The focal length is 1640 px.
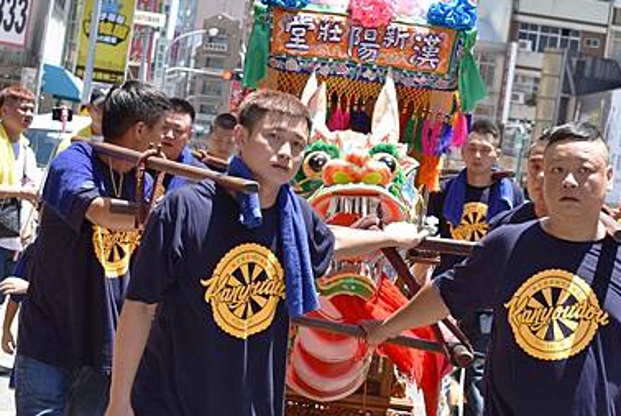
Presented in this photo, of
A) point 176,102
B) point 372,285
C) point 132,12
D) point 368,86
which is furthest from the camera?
point 132,12

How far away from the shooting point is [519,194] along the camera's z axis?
10421 mm

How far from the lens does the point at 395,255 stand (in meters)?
6.01

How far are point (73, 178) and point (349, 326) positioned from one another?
115 centimetres

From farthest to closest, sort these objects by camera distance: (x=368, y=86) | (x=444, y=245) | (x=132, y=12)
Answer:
1. (x=132, y=12)
2. (x=368, y=86)
3. (x=444, y=245)

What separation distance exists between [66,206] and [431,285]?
1502 mm

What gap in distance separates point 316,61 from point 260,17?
54cm

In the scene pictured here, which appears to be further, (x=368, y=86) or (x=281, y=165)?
(x=368, y=86)

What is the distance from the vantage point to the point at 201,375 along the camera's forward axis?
489 centimetres

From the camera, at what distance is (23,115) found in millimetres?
10366

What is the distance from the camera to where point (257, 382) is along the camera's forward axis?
4.97 meters

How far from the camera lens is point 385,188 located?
761 cm

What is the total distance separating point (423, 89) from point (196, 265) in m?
6.58

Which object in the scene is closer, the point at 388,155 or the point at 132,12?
the point at 388,155

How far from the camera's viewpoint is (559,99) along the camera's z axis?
61407mm

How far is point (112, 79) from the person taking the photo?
1784 inches

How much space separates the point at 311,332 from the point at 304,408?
56cm

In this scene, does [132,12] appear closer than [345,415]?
No

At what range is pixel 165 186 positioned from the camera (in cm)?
660

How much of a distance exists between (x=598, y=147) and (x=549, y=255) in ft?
1.24

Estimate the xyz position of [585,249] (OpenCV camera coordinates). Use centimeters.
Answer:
(80, 12, 478)

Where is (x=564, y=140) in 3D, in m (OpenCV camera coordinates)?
(0.76, -0.20, 4.89)

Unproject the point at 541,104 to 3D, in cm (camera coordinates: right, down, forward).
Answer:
(936, -420, 6634)
